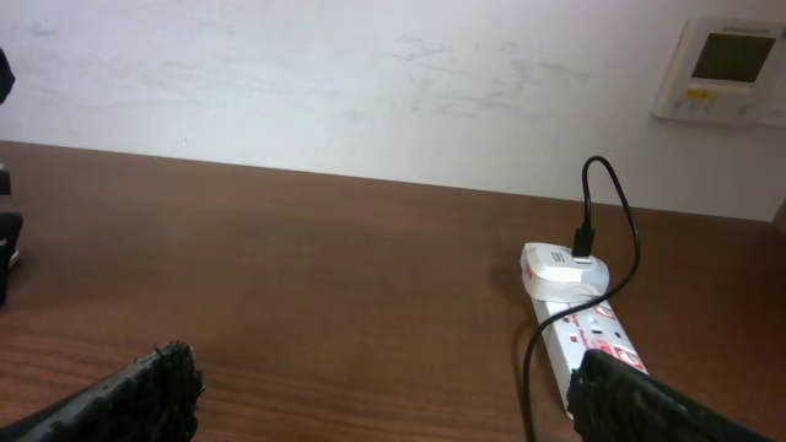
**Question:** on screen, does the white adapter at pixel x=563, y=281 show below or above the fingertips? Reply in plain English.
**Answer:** In the image, the white adapter at pixel x=563, y=281 is above the fingertips.

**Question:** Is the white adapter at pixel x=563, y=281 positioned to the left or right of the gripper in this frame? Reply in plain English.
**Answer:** To reach the white adapter at pixel x=563, y=281, the hand has to go right.

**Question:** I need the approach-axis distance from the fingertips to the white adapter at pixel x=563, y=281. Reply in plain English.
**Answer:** The remaining forward travel before the fingers are even with the white adapter at pixel x=563, y=281 is 221 mm.

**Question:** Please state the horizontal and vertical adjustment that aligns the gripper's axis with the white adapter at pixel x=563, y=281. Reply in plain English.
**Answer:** The sideways and vertical offset from the gripper's axis to the white adapter at pixel x=563, y=281 is 149 mm right and 121 mm down.

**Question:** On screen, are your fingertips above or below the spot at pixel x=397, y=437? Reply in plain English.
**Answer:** The fingertips appear above the spot at pixel x=397, y=437 in the image.

